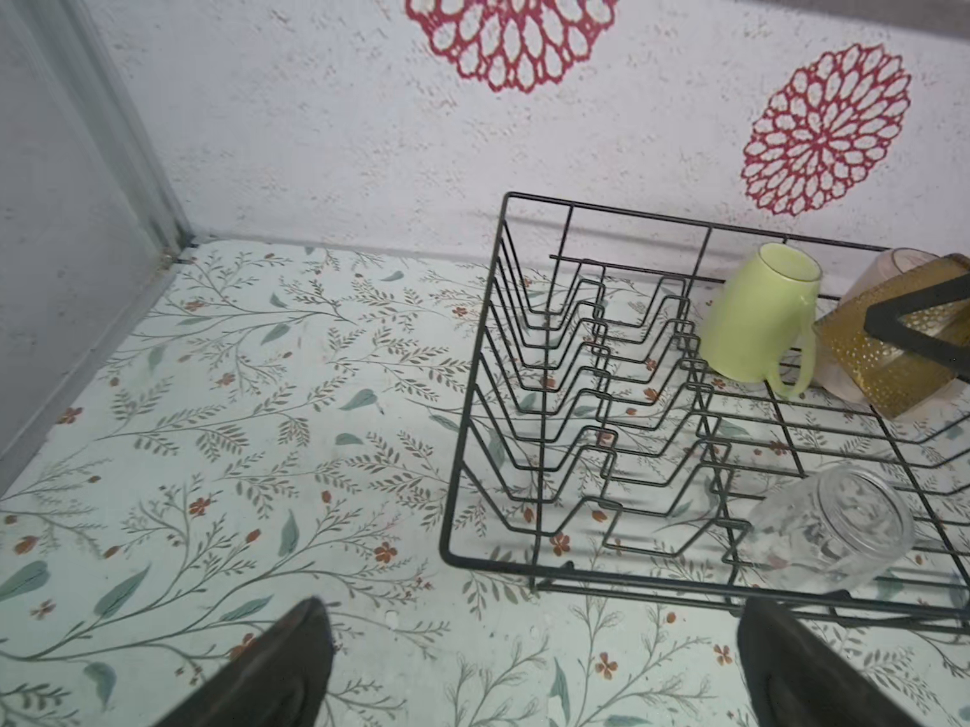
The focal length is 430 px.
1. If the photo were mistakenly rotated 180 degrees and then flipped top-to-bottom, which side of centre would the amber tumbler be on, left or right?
Left.
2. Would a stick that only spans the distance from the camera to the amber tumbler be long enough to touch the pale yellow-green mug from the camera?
No.
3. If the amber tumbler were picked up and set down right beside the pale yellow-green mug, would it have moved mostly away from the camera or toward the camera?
Away from the camera.
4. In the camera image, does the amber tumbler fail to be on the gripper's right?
No.
